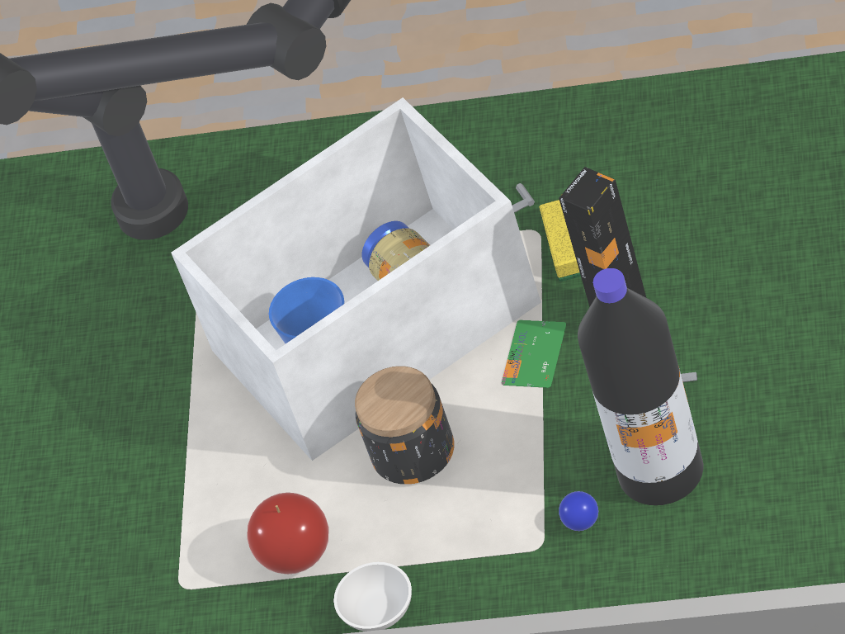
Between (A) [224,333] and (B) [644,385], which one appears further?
(A) [224,333]

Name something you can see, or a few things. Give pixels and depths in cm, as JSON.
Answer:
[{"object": "jar", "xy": [403, 425], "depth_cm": 363.0}, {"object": "card", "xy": [534, 353], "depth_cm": 377.5}]

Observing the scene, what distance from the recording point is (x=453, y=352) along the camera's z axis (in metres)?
3.78

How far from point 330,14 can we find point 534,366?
0.49 meters

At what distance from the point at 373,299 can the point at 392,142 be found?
0.24 metres

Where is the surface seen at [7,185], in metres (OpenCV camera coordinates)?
(-0.472, -0.150, 4.090)

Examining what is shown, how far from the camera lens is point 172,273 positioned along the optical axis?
395.4 centimetres

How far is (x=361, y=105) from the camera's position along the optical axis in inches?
210.21

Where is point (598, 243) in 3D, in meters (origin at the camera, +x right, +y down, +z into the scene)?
(0.178, -0.075, 3.631)

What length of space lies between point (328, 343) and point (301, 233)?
210mm

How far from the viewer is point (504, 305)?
12.416 ft

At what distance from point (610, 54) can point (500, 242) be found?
162.0 centimetres

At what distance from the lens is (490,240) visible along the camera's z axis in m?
3.71

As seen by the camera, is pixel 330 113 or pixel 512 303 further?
pixel 330 113

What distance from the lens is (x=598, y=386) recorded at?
3.49 meters

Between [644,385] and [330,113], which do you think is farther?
[330,113]

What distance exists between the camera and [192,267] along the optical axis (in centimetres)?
372.3

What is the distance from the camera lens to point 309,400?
369.0 cm
